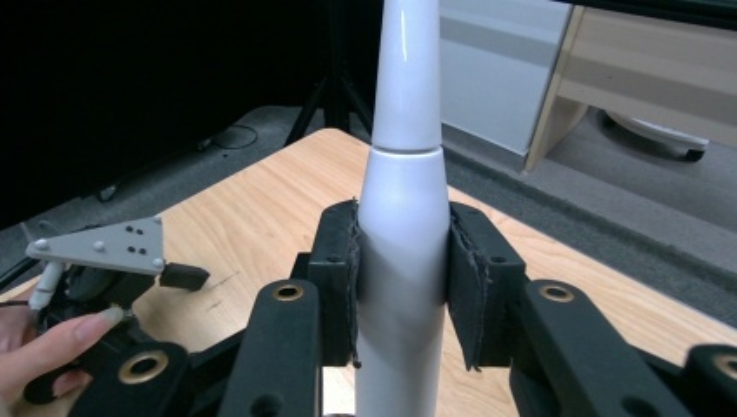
### i need the depth for point (312, 230)
Measure in cm.
42.8 cm

### Could you figure out which of point (379, 148) and point (524, 191) is farther away?
point (524, 191)

### How far into the scene is point (504, 221), counting from the camera? Measure in cm.
43.2 cm

### Can you see whether point (181, 143) or point (656, 240) is farther from the camera?
point (181, 143)

### Depth reading at point (630, 237)? Measure in cm.
118.7 cm

### Any idea how far point (504, 221) is from point (181, 143)? Measure in cm.
140.7 cm

